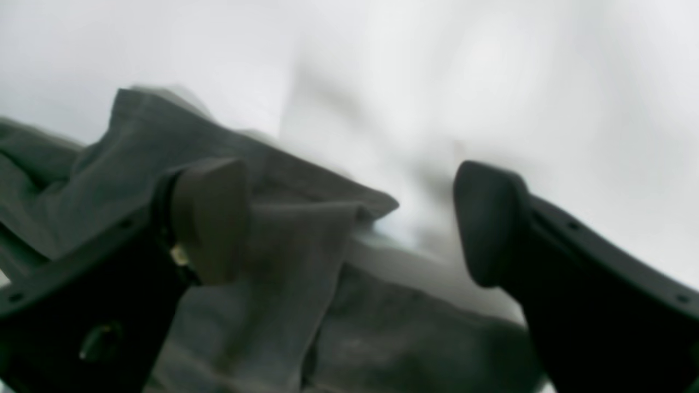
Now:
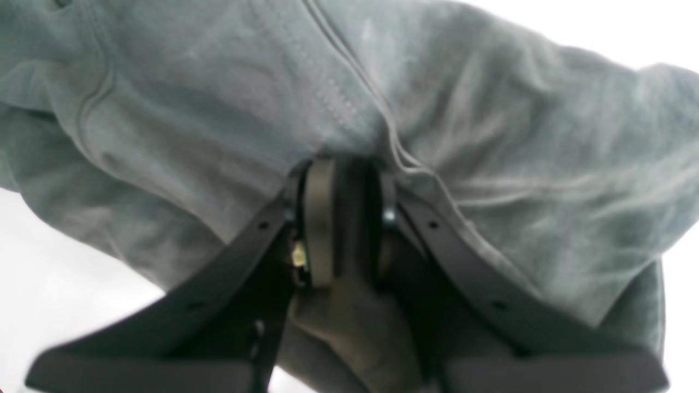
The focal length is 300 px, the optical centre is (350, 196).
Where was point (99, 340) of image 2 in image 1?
on the gripper
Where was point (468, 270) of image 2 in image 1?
on the gripper
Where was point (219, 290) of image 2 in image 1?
on the gripper
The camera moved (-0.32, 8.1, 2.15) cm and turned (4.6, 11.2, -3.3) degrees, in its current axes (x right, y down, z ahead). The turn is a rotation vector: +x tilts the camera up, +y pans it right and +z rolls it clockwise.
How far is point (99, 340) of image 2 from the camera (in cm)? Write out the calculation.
In image 1: it moves with the camera, so can't triangulate
Depth ≈ 4.8 cm
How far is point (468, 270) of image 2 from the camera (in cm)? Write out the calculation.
In image 1: it moves with the camera, so can't triangulate
Depth ≈ 6.7 cm
